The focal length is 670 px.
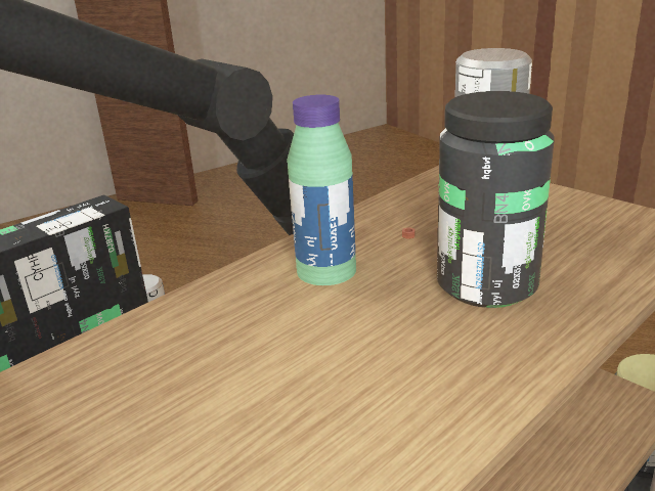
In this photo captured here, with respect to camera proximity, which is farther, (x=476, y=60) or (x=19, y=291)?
(x=19, y=291)

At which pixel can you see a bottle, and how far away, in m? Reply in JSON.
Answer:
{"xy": [321, 193], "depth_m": 0.436}

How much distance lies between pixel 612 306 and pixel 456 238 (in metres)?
0.110

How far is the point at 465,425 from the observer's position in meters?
0.338

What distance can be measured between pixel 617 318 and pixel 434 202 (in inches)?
8.21

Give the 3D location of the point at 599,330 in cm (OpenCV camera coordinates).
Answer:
(16.3, 5.1, 40.3)

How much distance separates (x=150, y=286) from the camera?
3.063 feet

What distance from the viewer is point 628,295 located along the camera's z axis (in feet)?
1.431

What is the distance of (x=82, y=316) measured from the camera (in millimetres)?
802

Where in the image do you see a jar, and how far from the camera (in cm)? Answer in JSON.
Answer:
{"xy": [493, 196], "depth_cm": 39.1}

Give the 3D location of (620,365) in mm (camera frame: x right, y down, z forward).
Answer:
(333, 136, 762)

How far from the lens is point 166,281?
2813 millimetres

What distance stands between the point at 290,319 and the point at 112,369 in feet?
0.368

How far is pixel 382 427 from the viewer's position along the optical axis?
0.340 metres

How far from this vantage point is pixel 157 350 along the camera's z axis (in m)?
0.410

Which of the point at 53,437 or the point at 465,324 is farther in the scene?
the point at 465,324

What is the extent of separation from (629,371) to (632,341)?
5.525 ft

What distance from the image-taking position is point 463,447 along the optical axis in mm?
325

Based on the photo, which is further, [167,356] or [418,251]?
[418,251]
